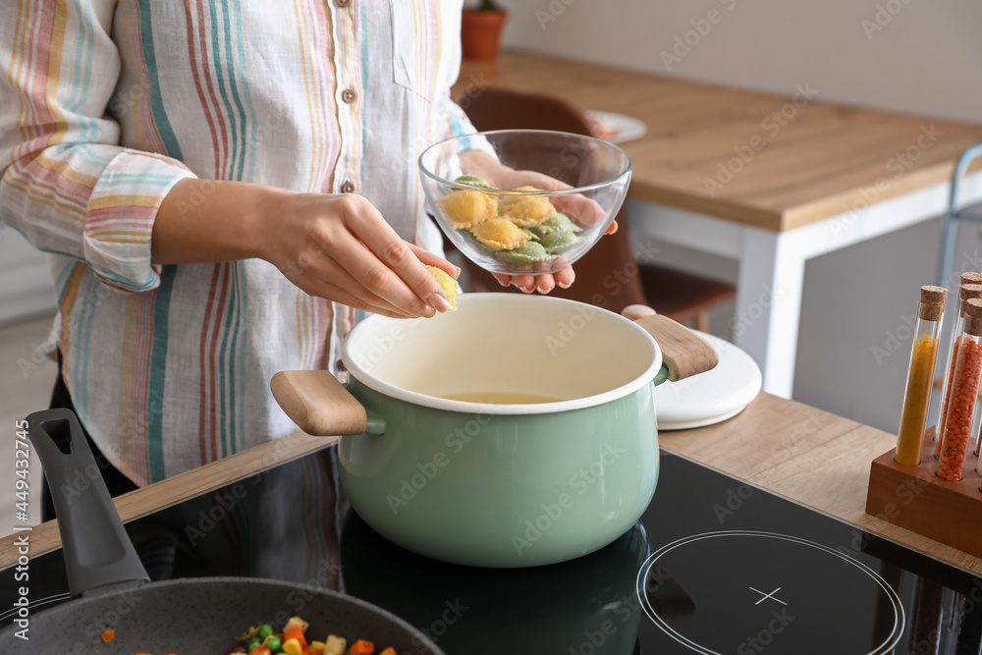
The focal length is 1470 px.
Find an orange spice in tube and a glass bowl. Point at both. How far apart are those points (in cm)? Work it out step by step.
Orange spice in tube: pixel (919, 375), depth ≈ 107.0 cm
Glass bowl: pixel (523, 196), depth ≈ 111.5 cm
Offset across the image ≈ 31.7 cm
Depth offset = 111.5 − 107.0 = 4.5 cm
Total distance = √(offset across the image² + depth offset²) = √(31.7² + 4.5²) = 32.0 cm
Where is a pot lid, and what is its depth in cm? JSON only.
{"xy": [709, 390], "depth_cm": 124.0}
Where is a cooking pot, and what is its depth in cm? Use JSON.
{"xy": [507, 443], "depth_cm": 97.2}
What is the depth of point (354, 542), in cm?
105.2
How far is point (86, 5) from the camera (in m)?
1.175
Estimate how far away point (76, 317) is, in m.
1.347
